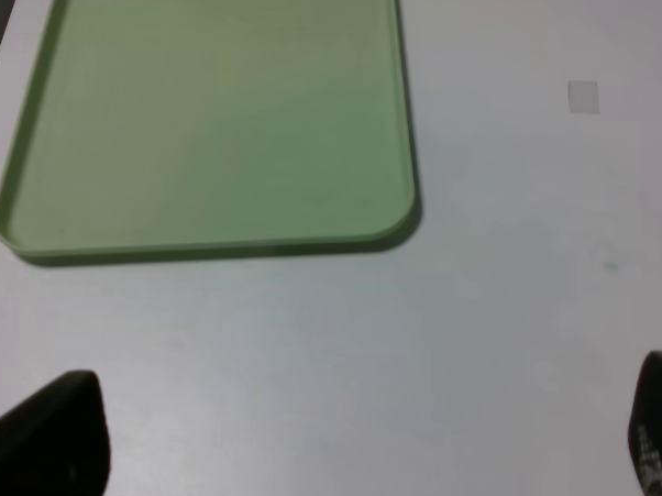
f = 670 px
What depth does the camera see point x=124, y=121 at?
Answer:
approx. 48 cm
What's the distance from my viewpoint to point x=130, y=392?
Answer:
approx. 37 cm
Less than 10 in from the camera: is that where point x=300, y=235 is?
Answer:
no
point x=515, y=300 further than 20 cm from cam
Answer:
yes
